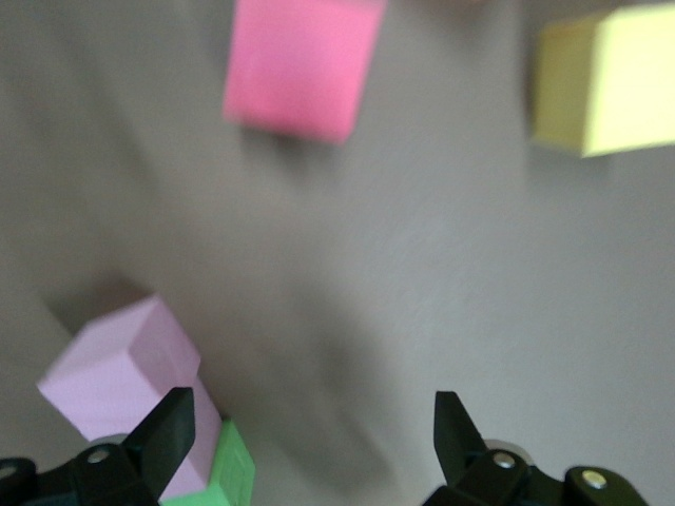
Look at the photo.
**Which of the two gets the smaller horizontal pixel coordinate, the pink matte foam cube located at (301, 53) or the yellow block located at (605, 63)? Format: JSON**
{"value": "the pink matte foam cube"}

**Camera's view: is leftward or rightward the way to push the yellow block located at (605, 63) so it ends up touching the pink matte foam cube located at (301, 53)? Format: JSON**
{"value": "leftward"}

